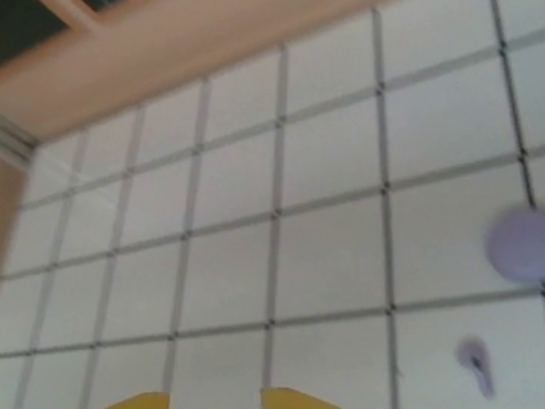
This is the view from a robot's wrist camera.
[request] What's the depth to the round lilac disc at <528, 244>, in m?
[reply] 0.392 m or so.
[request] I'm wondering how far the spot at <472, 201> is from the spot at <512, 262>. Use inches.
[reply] It comes to 2.5 in.
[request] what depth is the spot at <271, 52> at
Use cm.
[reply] About 64.0 cm.
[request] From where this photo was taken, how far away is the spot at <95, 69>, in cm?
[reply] About 73.2 cm from the camera.
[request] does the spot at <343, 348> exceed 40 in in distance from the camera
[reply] no
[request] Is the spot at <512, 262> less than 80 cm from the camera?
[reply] yes
